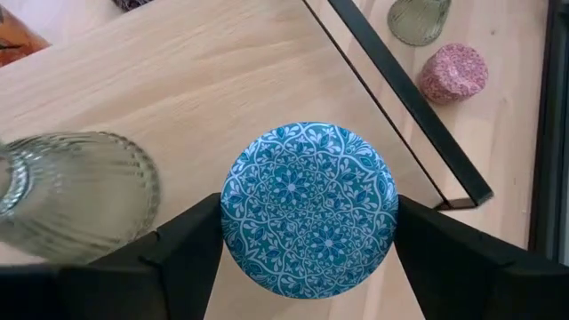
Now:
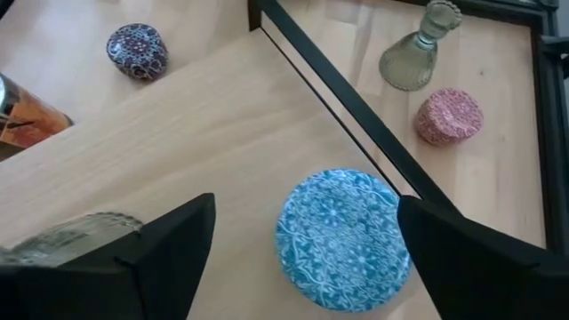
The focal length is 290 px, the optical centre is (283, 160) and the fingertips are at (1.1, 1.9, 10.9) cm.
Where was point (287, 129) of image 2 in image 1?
[290, 60]
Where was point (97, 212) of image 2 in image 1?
[90, 131]
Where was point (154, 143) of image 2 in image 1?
[148, 66]
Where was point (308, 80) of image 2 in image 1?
[315, 12]
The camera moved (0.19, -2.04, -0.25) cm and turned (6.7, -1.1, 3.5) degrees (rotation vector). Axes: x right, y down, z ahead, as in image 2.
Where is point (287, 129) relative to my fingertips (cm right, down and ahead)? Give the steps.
In image 1: (290, 60)
Lens distortion: small
With the camera's turn undone = (290, 60) rotated by (-6.7, 1.1, -3.5) degrees = (290, 96)
Shift in y = 96 - 129 = -33 px
Pixels from centre = 96 - 160 = -64 px
Depth = (focal length * move down - pixels from centre * move ahead) / shift = (290 * (-2.04) - (-64) * (-0.25)) / (-33) = (-591.6 - 16) / (-33) = -607.6 / (-33) = 18.4 cm
Right of the camera = (x - centre x) * depth / focal length = (287 - 283) * 18.4 / 290 = 0.3 cm
Down from the camera = (y - centre y) * depth / focal length = (129 - 160) * 18.4 / 290 = -2.0 cm
From the fingertips = (right, down, depth) - fingertips = (0.3, -2.0, 18.4) - (1.1, 1.9, 10.9) = (-0.8, -3.9, 7.5) cm
Is that point where the fingertips would close? no
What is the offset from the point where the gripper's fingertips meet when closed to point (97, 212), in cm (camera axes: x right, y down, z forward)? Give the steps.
In image 1: (90, 131)
Lens distortion: small
With the camera's turn undone = (90, 131) rotated by (-6.7, 1.1, -3.5) degrees = (98, 177)
Shift in y = 177 - 212 = -35 px
Pixels from centre = 177 - 160 = 17 px
Depth = (focal length * move down - pixels from centre * move ahead) / shift = (290 * (-2.04) - 17 * (-0.25)) / (-35) = (-591.6 - (-4.25)) / (-35) = -587.35 / (-35) = 16.8 cm
Right of the camera: about -10.9 cm
Down from the camera: about 3.1 cm
From the fingertips = (right, down, depth) - fingertips = (-10.9, 3.1, 16.8) - (1.1, 1.9, 10.9) = (-12.0, 1.2, 5.9) cm
Is that point where the fingertips would close? no
